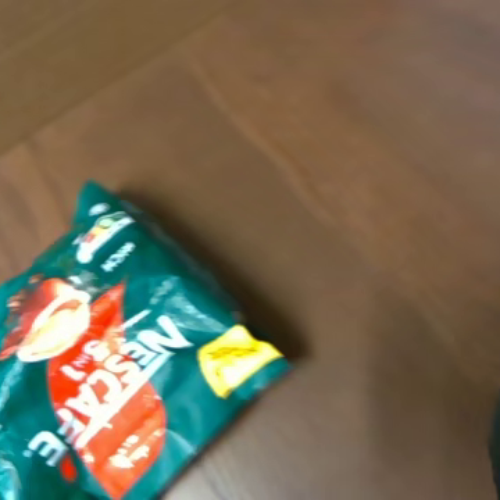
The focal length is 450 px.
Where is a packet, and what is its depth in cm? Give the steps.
Pixel: (109, 359)
Edges: (11, 279), (178, 469)
Apparent span = sqrt((178 - 11)^2 + (469 - 279)^2) = 253 px
Physical span: about 18.2 cm
Depth = focal length * physical span / apparent span = 450 * 18.2 / 253 = 32.4 cm
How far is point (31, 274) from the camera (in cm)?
33.6
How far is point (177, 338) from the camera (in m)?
0.28
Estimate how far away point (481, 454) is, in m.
0.08
